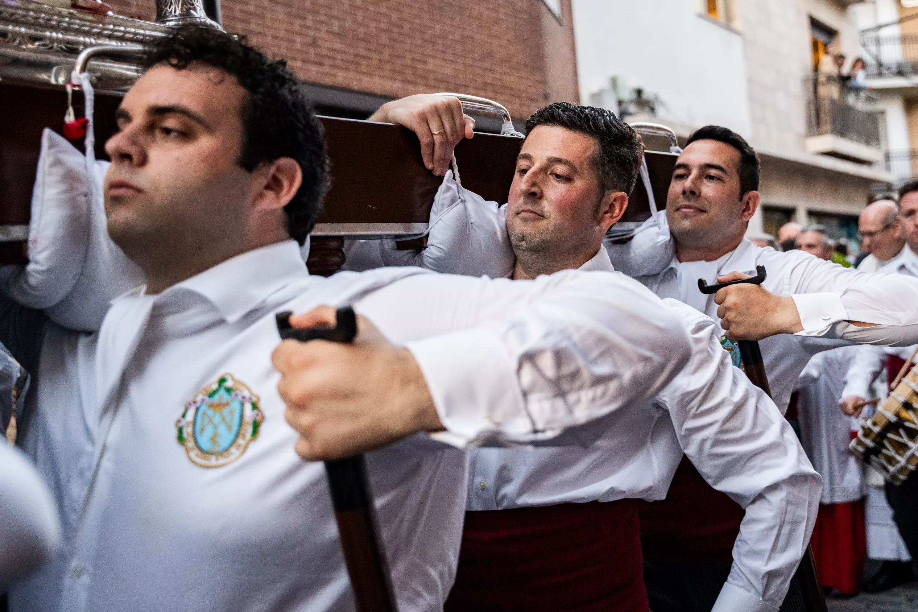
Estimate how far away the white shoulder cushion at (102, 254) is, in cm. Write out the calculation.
Edges: (108, 163), (57, 323)
Actual span ≈ 26.2 cm
Apparent span = √((108 - 57)² + (323 - 163)²) = 168 px
Focal length ≈ 910 px
Distance from the camera = focal length · actual span / apparent span = 910 · 26.2 / 168 = 141.9 cm
